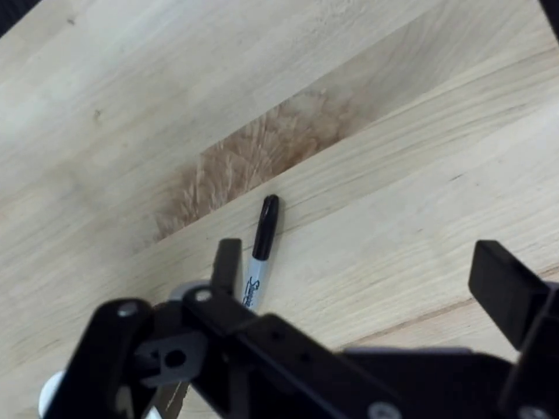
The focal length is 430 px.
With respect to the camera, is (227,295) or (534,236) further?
(534,236)

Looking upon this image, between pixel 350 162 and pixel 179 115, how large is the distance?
127mm

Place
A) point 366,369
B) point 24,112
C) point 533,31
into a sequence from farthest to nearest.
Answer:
point 24,112, point 533,31, point 366,369

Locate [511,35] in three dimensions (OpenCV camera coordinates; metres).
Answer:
(0.135, -0.102, 0.250)

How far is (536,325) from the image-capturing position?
0.317 ft

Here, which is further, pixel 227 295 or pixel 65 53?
pixel 65 53

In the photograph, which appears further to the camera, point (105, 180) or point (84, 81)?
point (105, 180)

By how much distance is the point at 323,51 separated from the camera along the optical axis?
0.28 metres

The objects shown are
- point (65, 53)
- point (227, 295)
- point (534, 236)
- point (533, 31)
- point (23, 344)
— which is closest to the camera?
point (227, 295)

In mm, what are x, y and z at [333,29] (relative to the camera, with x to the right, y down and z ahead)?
(34, -114, 270)

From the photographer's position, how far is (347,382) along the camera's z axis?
7.5 cm

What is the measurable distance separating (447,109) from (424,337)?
6.51 inches

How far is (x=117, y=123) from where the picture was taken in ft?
1.06

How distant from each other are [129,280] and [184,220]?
0.08m

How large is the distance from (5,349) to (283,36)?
399 mm

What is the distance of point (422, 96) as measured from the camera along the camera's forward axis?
10.64 inches

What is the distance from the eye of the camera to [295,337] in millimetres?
92

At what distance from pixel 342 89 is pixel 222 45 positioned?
0.09m

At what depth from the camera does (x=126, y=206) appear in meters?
0.34

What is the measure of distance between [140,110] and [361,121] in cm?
16.1

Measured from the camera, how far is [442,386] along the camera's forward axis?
0.09 meters

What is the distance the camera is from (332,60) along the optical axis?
27.6 cm

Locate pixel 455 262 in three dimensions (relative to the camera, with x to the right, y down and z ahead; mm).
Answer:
(122, 37, 296)
